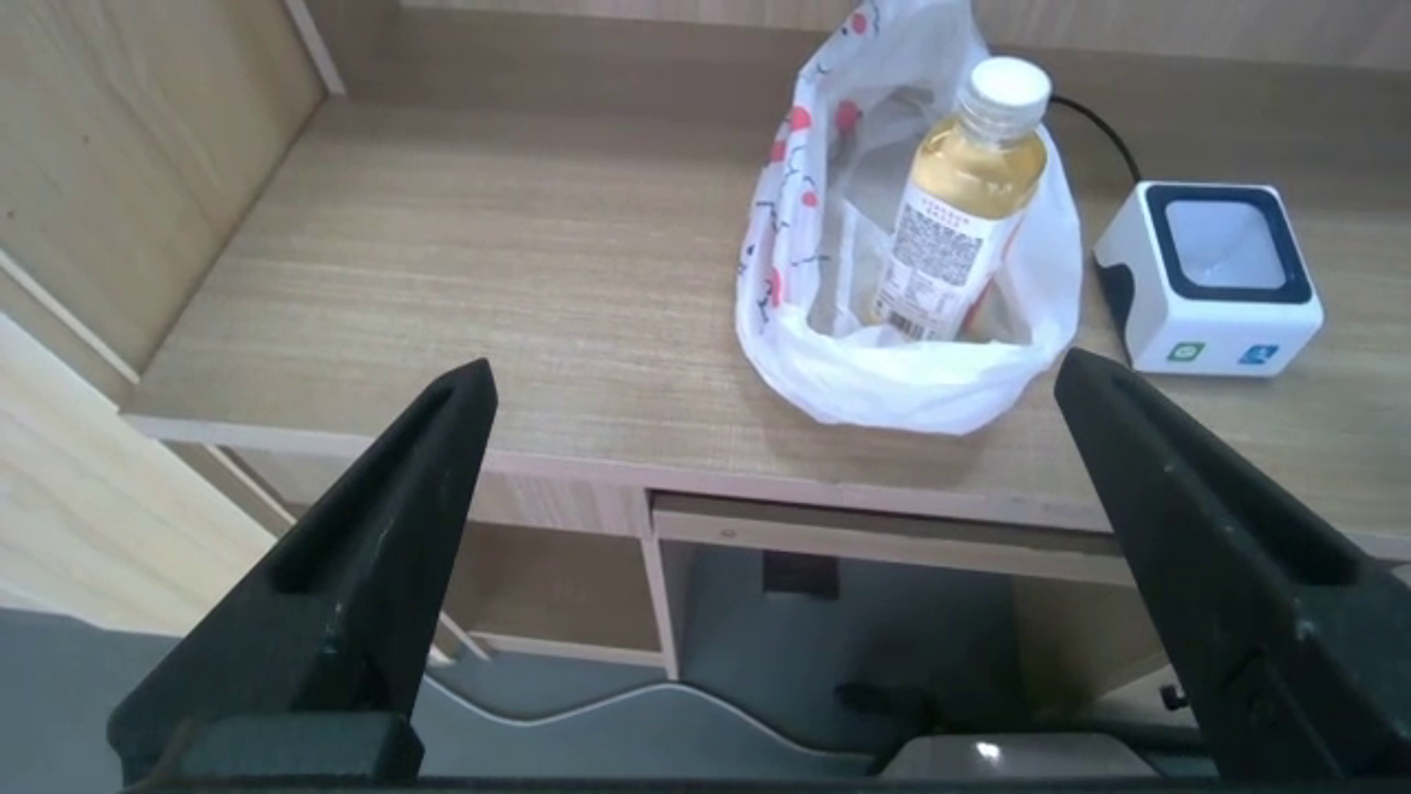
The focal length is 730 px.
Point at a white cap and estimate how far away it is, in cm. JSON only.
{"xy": [1006, 89], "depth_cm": 32.5}
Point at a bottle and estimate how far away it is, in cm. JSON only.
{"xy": [982, 155], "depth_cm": 34.4}
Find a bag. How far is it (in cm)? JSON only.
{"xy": [878, 80], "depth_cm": 54.2}
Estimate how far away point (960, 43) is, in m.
0.491
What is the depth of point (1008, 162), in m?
0.344
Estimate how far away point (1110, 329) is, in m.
0.469
